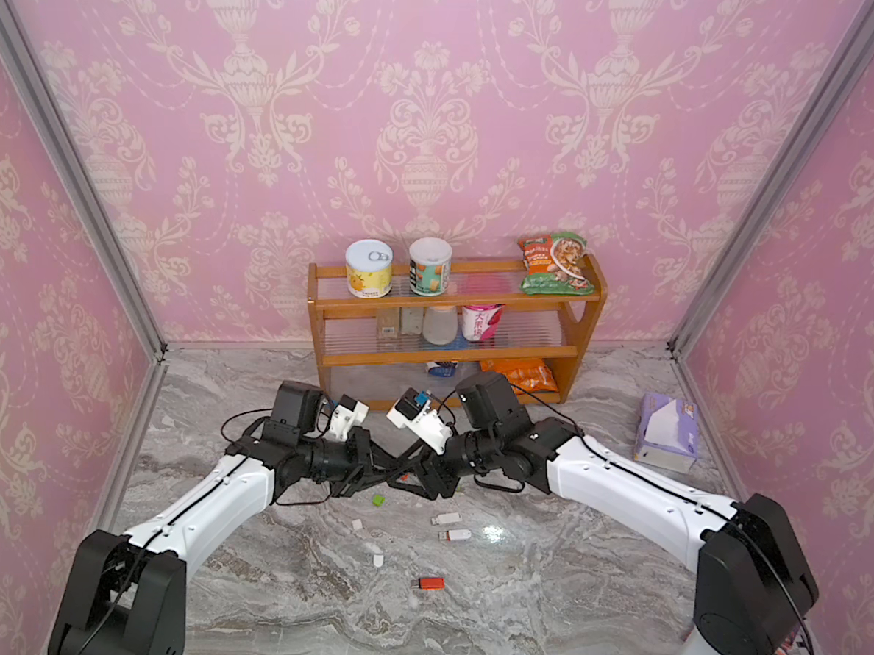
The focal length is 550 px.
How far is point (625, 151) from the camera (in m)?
0.912
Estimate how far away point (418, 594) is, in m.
0.882
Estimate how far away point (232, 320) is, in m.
1.215
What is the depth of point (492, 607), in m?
0.866
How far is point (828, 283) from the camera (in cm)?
87.3
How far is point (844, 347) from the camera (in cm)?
82.6
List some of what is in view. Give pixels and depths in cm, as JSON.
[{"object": "white plastic bottle", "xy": [441, 323], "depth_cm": 100.4}, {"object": "blue item on shelf", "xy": [443, 370], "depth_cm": 112.6}, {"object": "green orange can", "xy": [430, 257], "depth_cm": 85.9}, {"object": "green red snack packet", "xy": [555, 266], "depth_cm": 88.6}, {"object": "yellow white can", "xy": [368, 262], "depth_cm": 87.0}, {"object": "wooden shelf rack", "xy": [372, 351], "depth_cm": 104.7}]
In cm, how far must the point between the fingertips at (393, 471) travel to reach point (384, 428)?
9.5
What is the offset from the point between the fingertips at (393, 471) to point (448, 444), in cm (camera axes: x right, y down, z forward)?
7.5, -4.7, -7.1
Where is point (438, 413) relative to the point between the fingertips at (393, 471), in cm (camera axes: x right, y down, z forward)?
6.1, -8.9, -7.8
